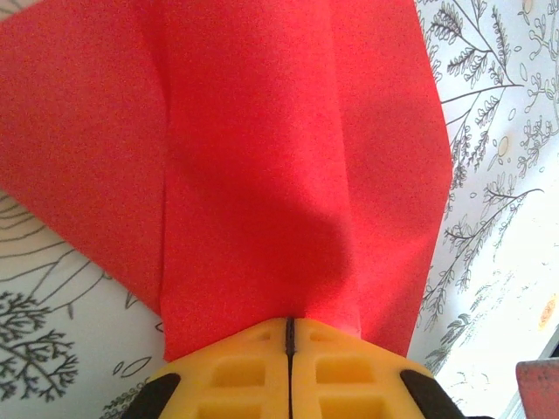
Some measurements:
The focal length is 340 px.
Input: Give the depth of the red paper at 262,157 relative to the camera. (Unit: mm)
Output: Somewhere near 72 mm.
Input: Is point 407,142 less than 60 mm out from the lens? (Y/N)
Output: N
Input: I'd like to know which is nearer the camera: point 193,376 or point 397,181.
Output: Point 193,376, I think.
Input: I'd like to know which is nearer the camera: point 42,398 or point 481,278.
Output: I'd say point 42,398.
